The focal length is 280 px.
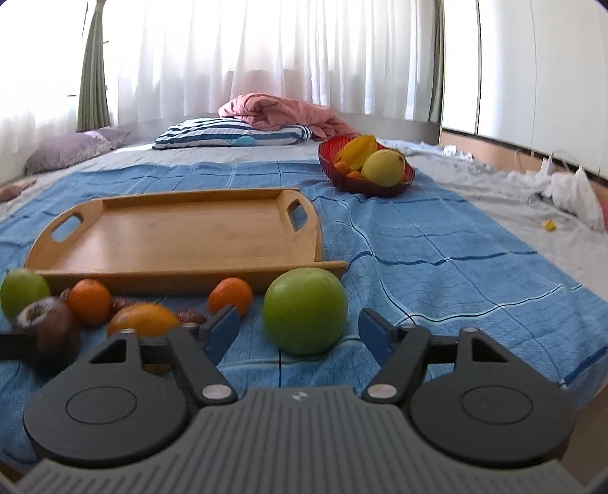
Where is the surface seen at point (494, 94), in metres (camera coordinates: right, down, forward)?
(0.932, -0.708, 0.981)

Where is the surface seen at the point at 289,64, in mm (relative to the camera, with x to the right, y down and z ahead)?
(-66, -1102, 1510)

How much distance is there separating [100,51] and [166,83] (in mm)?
561

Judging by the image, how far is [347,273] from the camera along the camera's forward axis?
10.27 inches

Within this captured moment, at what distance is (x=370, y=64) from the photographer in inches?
59.10

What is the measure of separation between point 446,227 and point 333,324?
0.309m

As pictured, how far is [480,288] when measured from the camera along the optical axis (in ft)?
0.827

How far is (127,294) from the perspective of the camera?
0.737 feet

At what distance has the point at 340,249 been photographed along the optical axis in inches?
12.72

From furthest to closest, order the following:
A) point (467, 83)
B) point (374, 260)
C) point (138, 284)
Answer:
point (467, 83), point (374, 260), point (138, 284)

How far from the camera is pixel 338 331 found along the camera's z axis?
0.179 meters

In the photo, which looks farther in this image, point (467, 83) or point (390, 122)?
point (390, 122)

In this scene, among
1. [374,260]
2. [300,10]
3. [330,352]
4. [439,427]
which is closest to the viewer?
[439,427]

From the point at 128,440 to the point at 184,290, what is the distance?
0.211 metres

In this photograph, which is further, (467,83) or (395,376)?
(467,83)

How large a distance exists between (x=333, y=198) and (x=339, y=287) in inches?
12.89

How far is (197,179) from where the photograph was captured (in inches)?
22.86

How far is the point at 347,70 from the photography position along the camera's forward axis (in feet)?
5.041

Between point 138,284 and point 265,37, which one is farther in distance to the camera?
point 265,37

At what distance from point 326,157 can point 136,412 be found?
619mm

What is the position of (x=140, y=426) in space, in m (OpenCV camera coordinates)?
(-0.031, 0.036, 0.040)

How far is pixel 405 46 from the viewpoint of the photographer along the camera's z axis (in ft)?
4.771

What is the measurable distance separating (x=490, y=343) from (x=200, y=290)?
22.3cm
